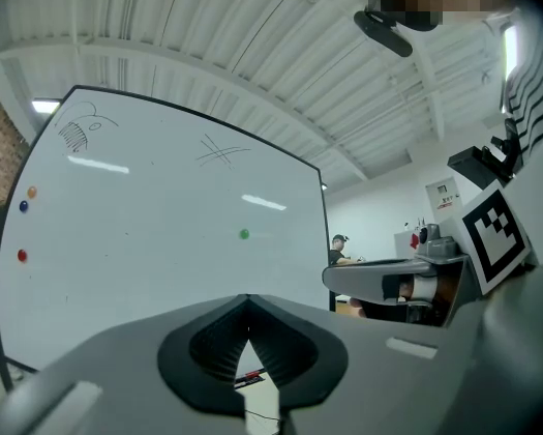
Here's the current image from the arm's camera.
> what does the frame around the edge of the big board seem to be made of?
it looks like dark metal or plastic.
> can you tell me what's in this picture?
it's a wide-angle view past a dark gripper of a big whiteboard with a few colored magnets and some doodles, in a room with a white ribbed ceiling and a person in a cap in the background.
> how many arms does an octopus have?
an octopus has eight arms.
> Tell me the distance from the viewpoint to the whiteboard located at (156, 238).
The depth is 31.7 centimeters.
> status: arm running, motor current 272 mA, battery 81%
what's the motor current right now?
272 mA
